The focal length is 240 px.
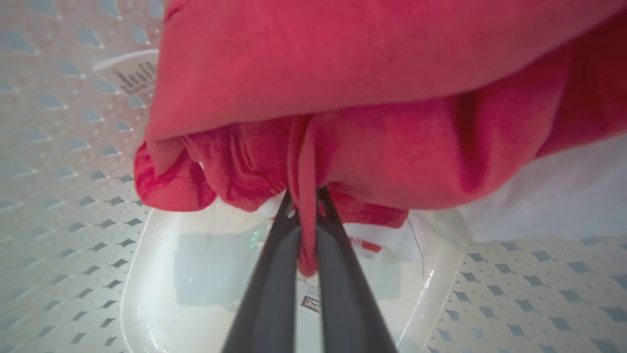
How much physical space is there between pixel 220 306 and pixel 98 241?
84 mm

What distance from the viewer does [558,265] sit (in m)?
0.091

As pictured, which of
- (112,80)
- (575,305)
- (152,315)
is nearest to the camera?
(575,305)

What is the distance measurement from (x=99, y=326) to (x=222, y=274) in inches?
2.94

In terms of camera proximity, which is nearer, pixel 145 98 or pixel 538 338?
pixel 538 338

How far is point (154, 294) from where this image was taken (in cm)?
15.4

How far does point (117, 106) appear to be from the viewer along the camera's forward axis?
113 millimetres

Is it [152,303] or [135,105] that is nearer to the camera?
[135,105]

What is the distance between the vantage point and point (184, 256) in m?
0.156

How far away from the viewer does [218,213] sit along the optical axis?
0.159m

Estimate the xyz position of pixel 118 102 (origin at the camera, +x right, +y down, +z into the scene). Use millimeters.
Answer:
(-94, -32, 112)

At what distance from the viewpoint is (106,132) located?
114 millimetres

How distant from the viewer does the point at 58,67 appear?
8.4cm

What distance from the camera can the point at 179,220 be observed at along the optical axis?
0.156 metres

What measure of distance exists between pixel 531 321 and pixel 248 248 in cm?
15.1

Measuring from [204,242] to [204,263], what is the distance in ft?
0.045

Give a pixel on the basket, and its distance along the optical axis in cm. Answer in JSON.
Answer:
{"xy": [59, 245], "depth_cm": 11.1}

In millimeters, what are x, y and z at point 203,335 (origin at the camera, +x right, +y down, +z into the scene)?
(-74, 112, 156)
